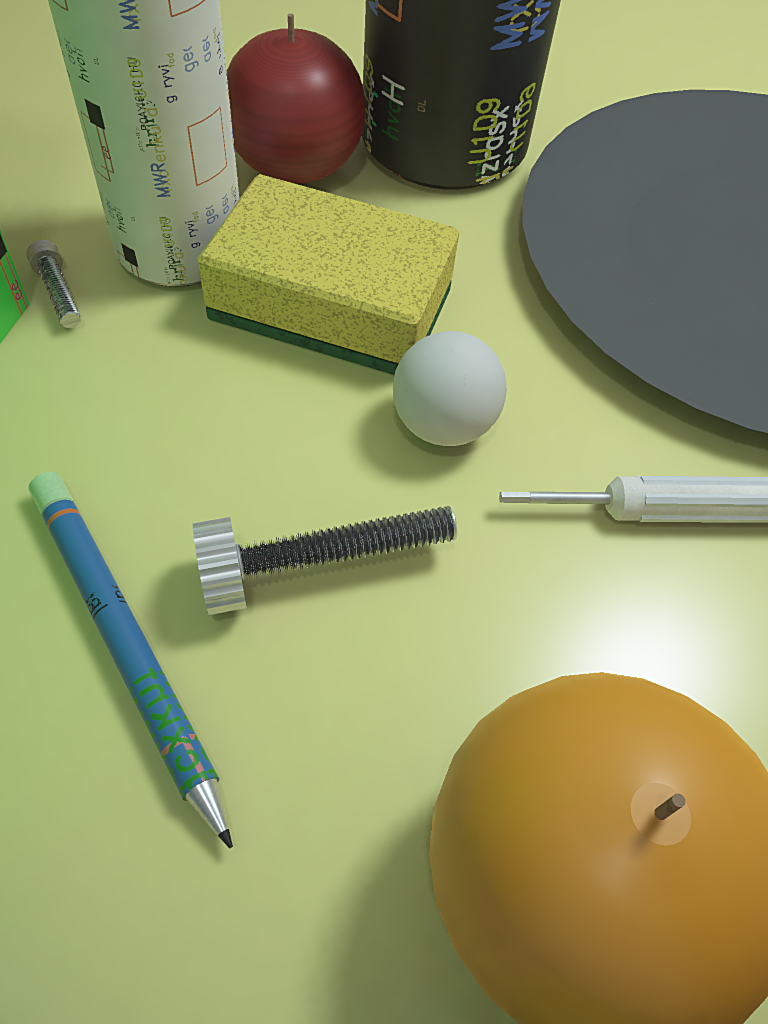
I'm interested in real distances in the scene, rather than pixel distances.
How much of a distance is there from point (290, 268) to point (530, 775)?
8.12 inches

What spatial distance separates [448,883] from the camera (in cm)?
18.2

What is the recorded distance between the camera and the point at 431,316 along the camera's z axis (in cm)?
32.4

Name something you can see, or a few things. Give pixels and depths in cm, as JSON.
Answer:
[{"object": "ball", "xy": [449, 388], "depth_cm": 27.6}]

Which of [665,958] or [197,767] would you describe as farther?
[197,767]

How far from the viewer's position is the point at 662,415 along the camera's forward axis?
321 millimetres

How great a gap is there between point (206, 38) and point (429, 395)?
0.13 m

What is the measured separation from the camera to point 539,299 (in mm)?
352

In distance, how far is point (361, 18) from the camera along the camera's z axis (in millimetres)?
465

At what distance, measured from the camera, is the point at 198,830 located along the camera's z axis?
231mm

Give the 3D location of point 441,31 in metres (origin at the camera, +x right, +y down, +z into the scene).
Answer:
(0.022, -0.184, 0.324)

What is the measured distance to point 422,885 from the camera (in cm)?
22.7

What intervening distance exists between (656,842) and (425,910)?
85 mm

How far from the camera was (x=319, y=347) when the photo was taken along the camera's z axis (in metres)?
0.33

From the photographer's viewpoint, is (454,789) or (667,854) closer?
(667,854)

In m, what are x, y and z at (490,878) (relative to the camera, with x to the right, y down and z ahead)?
(0.022, 0.074, 0.170)

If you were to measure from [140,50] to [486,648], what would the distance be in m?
0.21

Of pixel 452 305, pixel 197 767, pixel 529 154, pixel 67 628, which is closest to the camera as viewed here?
pixel 197 767
